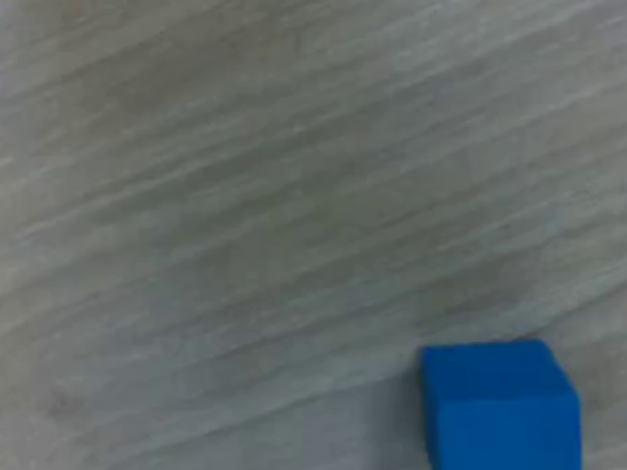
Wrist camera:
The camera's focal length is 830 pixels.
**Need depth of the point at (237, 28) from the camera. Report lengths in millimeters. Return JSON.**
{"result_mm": 161}

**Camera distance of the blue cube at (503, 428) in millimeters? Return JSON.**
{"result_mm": 153}

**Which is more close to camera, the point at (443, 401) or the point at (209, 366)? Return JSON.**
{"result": "point at (443, 401)"}

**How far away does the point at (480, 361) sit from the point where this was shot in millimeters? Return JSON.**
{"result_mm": 168}

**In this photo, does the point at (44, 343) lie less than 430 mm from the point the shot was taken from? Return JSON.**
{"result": true}

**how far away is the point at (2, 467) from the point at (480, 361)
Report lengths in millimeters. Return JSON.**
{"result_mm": 107}

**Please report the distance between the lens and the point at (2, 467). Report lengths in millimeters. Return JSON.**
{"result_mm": 186}

